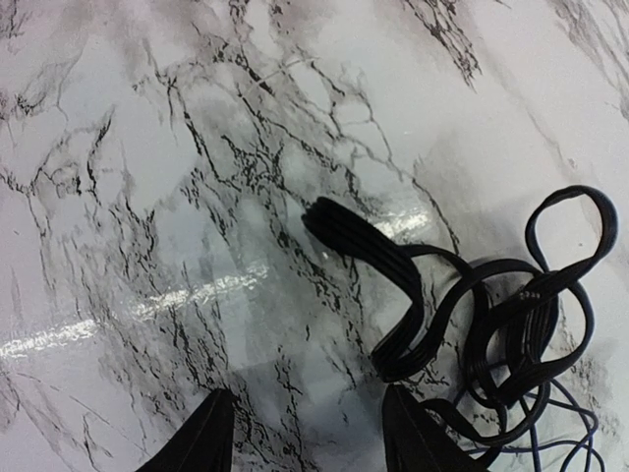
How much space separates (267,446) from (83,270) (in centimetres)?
8.8

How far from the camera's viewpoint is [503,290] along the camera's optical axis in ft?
0.345

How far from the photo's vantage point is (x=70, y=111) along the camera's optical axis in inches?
4.08

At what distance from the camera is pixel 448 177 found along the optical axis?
10.6 centimetres

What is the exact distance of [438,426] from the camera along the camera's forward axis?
0.223 ft

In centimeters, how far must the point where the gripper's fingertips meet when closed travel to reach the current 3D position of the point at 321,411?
1.1

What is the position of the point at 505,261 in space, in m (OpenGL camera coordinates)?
(0.069, -0.009, -0.103)

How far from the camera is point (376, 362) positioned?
10.2 centimetres

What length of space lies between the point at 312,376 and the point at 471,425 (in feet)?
0.202

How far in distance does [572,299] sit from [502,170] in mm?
61

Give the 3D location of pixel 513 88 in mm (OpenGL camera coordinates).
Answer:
(83, 58, -110)

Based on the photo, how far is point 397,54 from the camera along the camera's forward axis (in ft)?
0.356

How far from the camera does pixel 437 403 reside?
102mm

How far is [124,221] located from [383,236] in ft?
0.273

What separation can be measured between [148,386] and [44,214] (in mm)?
74

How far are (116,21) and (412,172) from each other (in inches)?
5.20

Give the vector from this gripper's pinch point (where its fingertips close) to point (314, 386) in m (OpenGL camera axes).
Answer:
(0.001, 0.003, -0.008)

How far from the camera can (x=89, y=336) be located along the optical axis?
100 millimetres

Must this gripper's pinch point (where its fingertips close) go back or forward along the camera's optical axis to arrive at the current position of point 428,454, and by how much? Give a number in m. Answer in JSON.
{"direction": "back", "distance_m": 0.035}

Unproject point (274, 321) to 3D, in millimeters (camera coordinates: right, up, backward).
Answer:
(-10, -27, -102)

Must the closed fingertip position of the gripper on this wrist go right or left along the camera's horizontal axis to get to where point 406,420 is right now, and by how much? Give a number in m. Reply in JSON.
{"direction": "right", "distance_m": 0.024}

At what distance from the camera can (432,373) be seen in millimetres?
103
